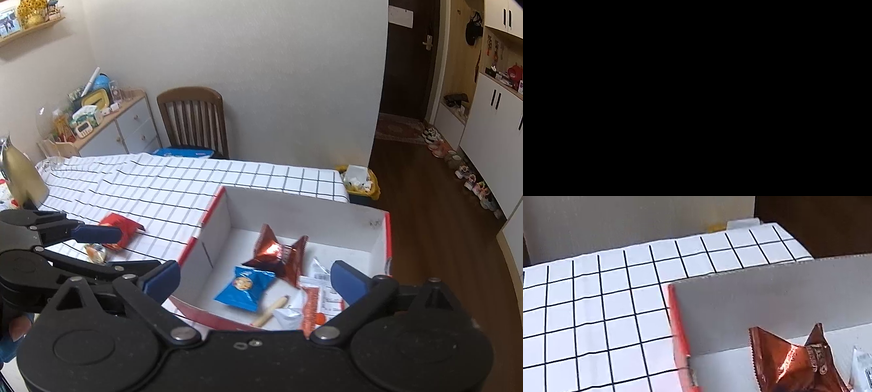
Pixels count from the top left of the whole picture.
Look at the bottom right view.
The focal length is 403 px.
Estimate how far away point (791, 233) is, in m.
1.98
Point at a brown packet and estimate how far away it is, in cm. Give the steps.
Pixel: (797, 366)
Edges: (753, 368), (834, 363)
Size in the image = √((834 - 753)² + (368 - 363)²) = 81 px
Actual size ≈ 7.8 cm
Distance = focal length × actual size / size in the image = 403 × 7.8 / 81 = 38.8 cm
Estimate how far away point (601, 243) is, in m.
1.26
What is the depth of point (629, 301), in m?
0.49
